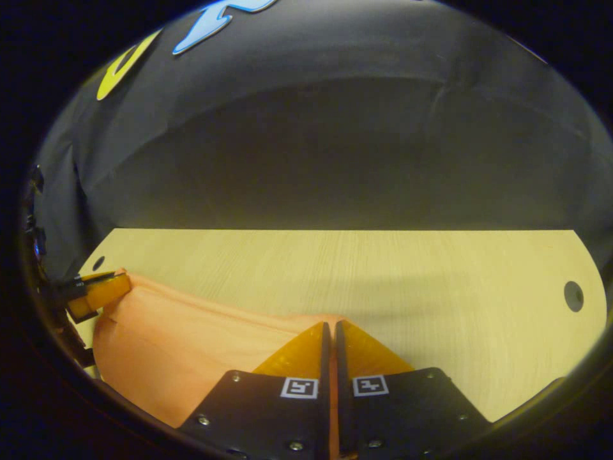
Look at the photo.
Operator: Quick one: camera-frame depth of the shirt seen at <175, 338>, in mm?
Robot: Looks like 159 millimeters.
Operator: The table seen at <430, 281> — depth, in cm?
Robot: It's 15.8 centimeters away.
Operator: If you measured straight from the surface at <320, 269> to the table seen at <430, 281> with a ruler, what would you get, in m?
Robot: 0.109 meters or so.
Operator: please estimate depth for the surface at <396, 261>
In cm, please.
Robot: Its depth is about 18.8 centimeters.
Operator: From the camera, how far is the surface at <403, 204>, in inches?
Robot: Somewhere near 8.5 inches.
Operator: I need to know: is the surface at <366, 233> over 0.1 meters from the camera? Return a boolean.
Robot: true
